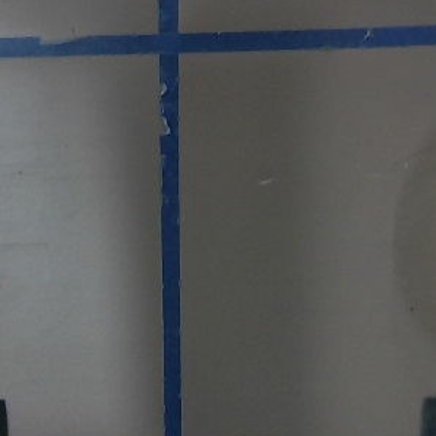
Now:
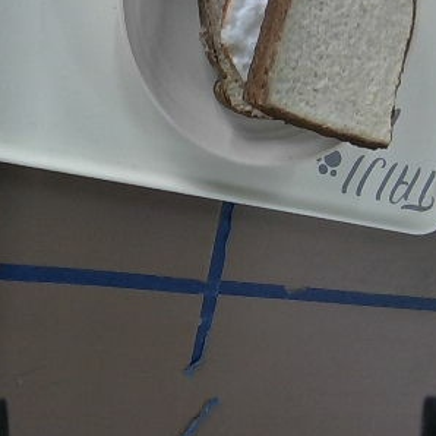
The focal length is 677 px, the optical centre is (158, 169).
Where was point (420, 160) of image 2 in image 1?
out of view
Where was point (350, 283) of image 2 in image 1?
out of view
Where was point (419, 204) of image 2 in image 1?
out of view
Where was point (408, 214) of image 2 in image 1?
out of view
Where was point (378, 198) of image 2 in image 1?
out of view
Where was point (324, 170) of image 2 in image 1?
out of view
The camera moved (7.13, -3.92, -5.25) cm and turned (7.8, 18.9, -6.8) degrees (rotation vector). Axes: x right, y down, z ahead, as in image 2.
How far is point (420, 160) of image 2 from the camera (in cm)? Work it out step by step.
Match in image 1: out of view, so can't triangulate
Estimated depth ≈ 49.7 cm
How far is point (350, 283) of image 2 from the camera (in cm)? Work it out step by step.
Match in image 1: out of view, so can't triangulate
Estimated depth ≈ 49.3 cm
